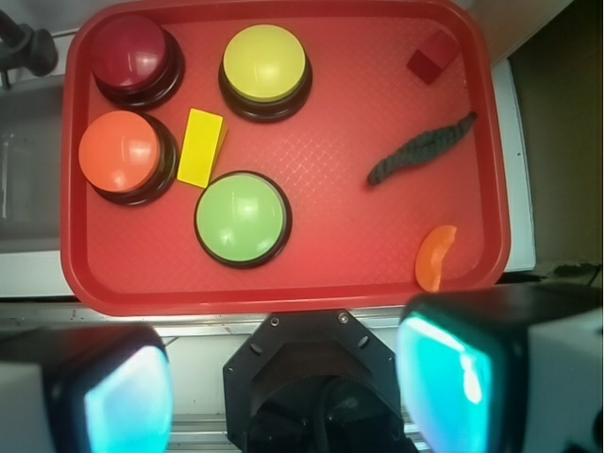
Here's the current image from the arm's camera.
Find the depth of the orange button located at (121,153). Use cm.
26.4cm

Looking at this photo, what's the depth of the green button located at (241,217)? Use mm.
258mm

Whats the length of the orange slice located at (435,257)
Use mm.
61mm

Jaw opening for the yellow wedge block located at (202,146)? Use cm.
3.5cm

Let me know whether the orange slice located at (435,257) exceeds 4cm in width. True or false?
false

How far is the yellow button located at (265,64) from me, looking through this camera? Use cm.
27.8cm

